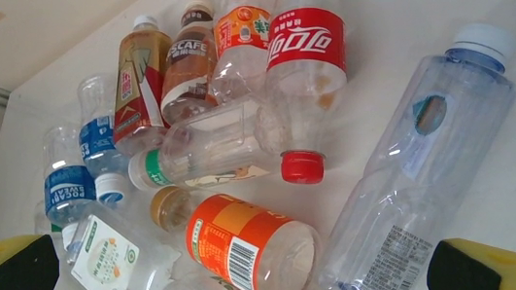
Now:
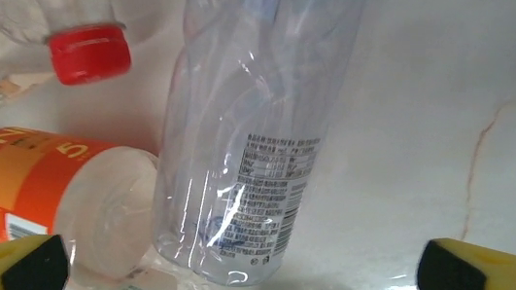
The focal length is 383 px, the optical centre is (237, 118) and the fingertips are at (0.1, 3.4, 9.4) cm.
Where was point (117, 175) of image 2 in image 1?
[295, 238]
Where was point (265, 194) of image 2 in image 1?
[394, 262]
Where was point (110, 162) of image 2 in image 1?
[295, 228]
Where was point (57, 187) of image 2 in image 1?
[268, 230]
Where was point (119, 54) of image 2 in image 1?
[319, 170]
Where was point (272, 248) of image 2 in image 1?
out of view
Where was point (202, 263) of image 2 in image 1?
out of view
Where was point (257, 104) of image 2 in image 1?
[400, 212]
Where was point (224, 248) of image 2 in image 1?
[362, 288]
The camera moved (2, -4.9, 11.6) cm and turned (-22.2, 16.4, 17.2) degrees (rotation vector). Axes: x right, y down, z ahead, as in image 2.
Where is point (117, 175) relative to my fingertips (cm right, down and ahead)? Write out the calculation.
Match in image 1: (295, 238)
Lens distortion: small
Corrected for the turn = (295, 238) rotated by (22.2, -16.4, -17.2) degrees = (194, 82)
Shift in y = 82 − 175 = -93 px
Pixels from centre = 82 − 118 = -36 px
Depth = (focal length × move down − pixels from centre × move ahead) ÷ shift = (383 × (-4.9) − (-36) × 11.6) ÷ (-93) = (-1876.7 − (-417.6)) ÷ (-93) = -1459.1 ÷ (-93) = 15.7 cm
Right of the camera = (x − centre x) × depth ÷ focal length = (117 − 237) × 15.7 ÷ 383 = -4.9 cm
Down from the camera = (y − centre y) × depth ÷ focal length = (175 − 118) × 15.7 ÷ 383 = 2.3 cm
From the fingertips = (right, down, depth) − fingertips = (-4.9, 2.3, 15.7) − (0.1, 3.4, 9.4) = (-5.0, -1.1, 6.3) cm
Between the fingers? no
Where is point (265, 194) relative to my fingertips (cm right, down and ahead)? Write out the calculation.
Match in image 1: (394, 262)
Lens distortion: small
Corrected for the turn = (394, 262) rotated by (22.2, -16.4, -17.2) degrees = (283, 73)
Shift in y = 73 − 194 = -121 px
Pixels from centre = 73 − 118 = -45 px
Depth = (focal length × move down − pixels from centre × move ahead) ÷ shift = (383 × (-4.9) − (-45) × 11.6) ÷ (-121) = (-1876.7 − (-522)) ÷ (-121) = -1354.7 ÷ (-121) = 11.2 cm
Right of the camera = (x − centre x) × depth ÷ focal length = (265 − 237) × 11.2 ÷ 383 = 0.8 cm
Down from the camera = (y − centre y) × depth ÷ focal length = (194 − 118) × 11.2 ÷ 383 = 2.2 cm
From the fingertips = (right, down, depth) − fingertips = (0.8, 2.2, 11.2) − (0.1, 3.4, 9.4) = (0.7, -1.2, 1.8) cm
Between the fingers? no
